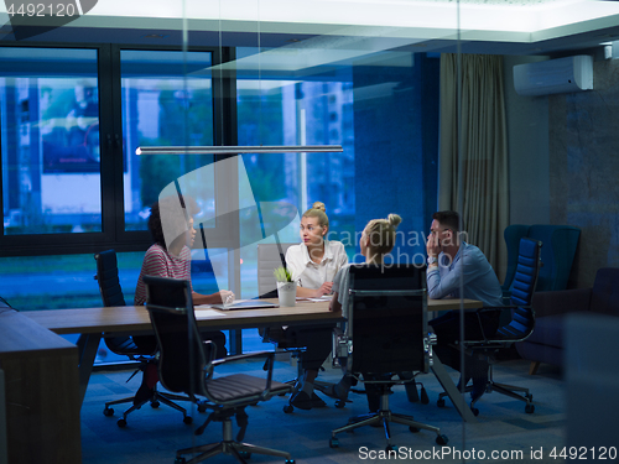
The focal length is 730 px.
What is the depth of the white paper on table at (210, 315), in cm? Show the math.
Opposite edges: (195, 317), (225, 314)
Physical size ≈ 17.9 cm
Apparent size = √((225 - 195)² + (317 - 314)²) = 30 px
Distance = focal length × physical size / apparent size = 730 × 17.9 / 30 = 435.6 cm
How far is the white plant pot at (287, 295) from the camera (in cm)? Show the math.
Opposite edges: (286, 281), (286, 307)
Physical size ≈ 16.2 cm
Apparent size = 307 - 281 = 26 px
Distance = focal length × physical size / apparent size = 730 × 16.2 / 26 = 454.8 cm
